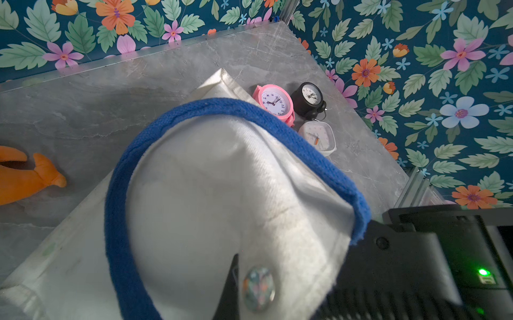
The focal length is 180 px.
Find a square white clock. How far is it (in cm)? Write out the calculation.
Pixel: (318, 136)
Edges: (305, 121), (336, 149)
Size in the image = √((336 - 305)² + (149 - 121)²) = 42 px
Physical size ≈ 10.7 cm
Distance from the camera = focal length · physical size / size in the image = 180 · 10.7 / 42 = 45.9 cm
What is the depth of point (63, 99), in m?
0.356
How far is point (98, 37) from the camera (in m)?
0.390
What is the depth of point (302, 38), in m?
0.741
